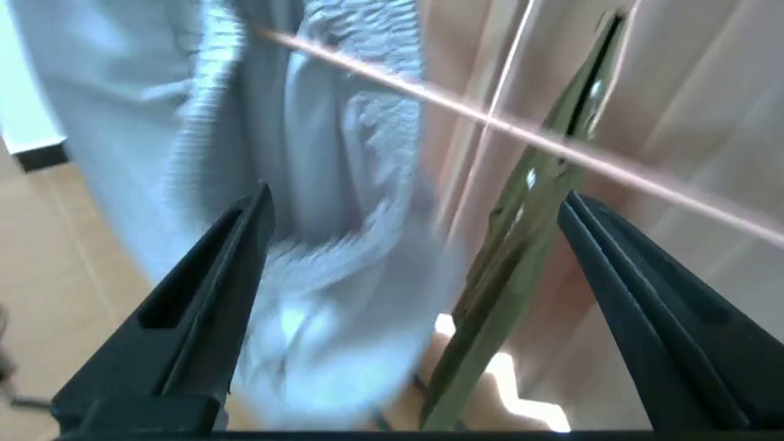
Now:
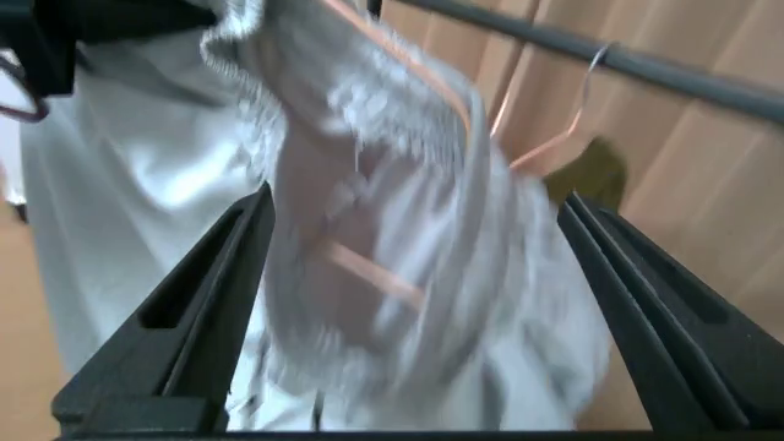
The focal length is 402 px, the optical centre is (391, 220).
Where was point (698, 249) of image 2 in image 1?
[749, 153]
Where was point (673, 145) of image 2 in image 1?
[732, 33]
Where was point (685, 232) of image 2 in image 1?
[735, 135]
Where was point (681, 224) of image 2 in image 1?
[732, 127]
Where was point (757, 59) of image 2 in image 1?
out of view
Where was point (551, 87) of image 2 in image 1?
out of view
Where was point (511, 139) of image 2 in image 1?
[538, 44]
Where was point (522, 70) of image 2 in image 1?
out of view
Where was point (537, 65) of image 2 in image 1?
out of view
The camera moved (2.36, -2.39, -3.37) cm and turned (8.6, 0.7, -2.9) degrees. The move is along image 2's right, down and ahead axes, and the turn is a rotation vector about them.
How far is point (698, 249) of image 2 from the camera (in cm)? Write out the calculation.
In image 1: (749, 153)
Lens distortion: small
With the camera's turn undone = (749, 153) rotated by (-8.6, -0.7, 2.9) degrees = (738, 232)
Shift in x = 738 − 698 = 40 px
Pixels from centre = 738 − 391 = 347 px
Depth = (focal length × move right − pixels from centre × move ahead) / shift = (402 × 2.36 − 347 × (-3.37)) / 40 = (948.72 − (-1169.39)) / 40 = 2118.11 / 40 = 53.0 cm
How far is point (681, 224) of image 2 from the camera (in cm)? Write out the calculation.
In image 1: (732, 127)
Lens distortion: small
With the camera's turn undone = (732, 127) rotated by (-8.6, -0.7, 2.9) degrees = (720, 206)
Shift in x = 720 − 681 = 39 px
Pixels from centre = 720 − 391 = 329 px
Depth = (focal length × move right − pixels from centre × move ahead) / shift = (402 × 2.36 − 329 × (-3.37)) / 39 = (948.72 − (-1108.73)) / 39 = 2057.45 / 39 = 52.8 cm
